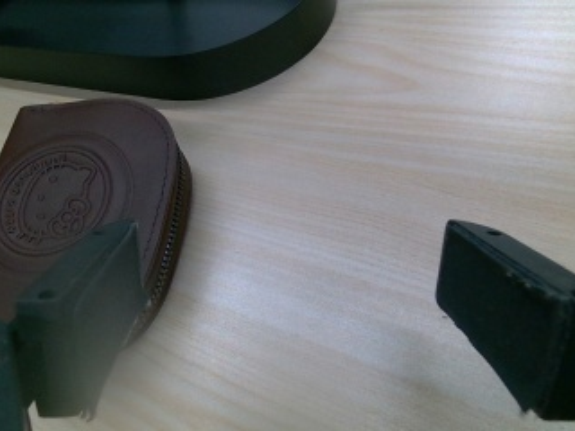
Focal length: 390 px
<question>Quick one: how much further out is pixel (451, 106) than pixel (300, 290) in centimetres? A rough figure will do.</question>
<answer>3cm</answer>
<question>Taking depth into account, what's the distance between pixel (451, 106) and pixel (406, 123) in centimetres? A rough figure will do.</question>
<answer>2cm</answer>
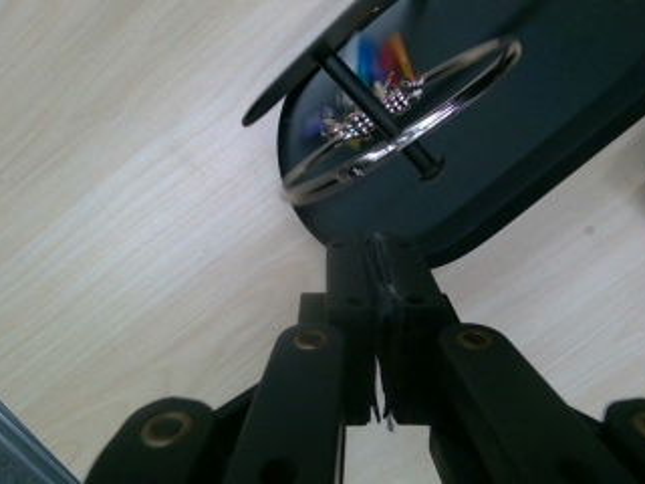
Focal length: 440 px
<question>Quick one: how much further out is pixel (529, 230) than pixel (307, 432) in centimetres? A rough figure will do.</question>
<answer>24cm</answer>
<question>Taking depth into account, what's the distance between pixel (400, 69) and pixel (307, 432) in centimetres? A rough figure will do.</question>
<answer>26cm</answer>
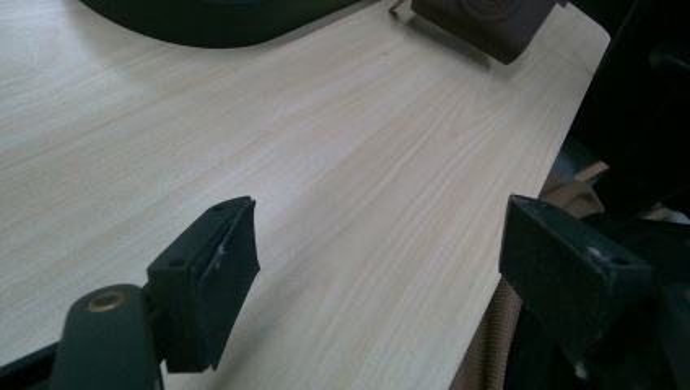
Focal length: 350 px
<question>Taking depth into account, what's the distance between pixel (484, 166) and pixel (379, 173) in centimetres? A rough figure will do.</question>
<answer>8cm</answer>
